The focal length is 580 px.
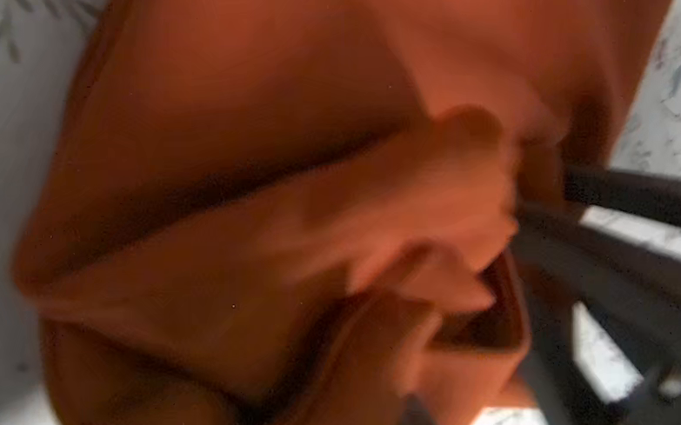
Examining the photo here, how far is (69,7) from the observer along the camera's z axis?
8.3cm

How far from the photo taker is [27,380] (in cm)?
9.8

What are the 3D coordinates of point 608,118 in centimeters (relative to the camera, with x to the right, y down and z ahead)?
(8.7, -3.1, 20.3)

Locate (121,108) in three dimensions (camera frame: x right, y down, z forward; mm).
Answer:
(-35, -16, 89)

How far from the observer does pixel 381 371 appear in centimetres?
9.0

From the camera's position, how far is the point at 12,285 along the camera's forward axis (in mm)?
91

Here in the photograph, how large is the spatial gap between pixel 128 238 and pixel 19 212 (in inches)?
0.68

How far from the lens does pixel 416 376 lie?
9.5cm

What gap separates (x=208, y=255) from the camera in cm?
8.9

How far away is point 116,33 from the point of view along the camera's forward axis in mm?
87

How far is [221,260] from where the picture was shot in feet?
0.294

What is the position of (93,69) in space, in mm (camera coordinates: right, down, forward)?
(-39, -21, 87)

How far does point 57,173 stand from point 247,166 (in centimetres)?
3.3

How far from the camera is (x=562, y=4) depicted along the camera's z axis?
173mm
